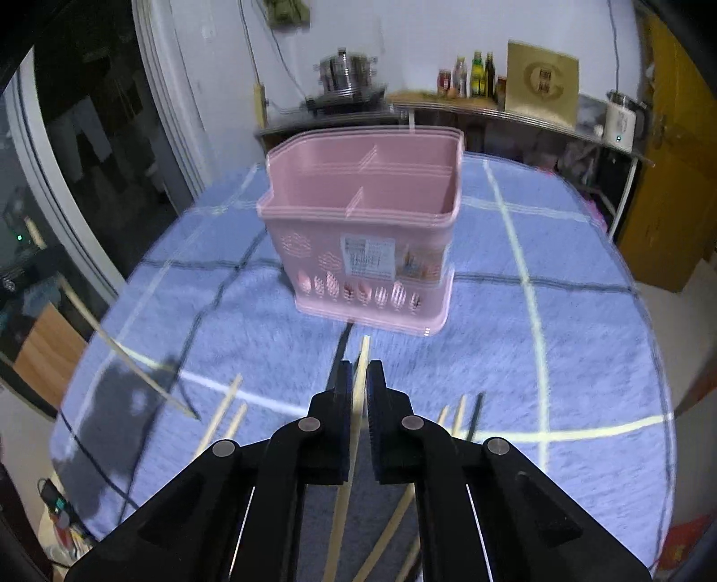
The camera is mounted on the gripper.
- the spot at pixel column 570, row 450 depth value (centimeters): 13
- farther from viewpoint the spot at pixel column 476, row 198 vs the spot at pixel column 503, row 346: spot at pixel column 476, row 198
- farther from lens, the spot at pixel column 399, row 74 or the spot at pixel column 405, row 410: spot at pixel column 399, row 74
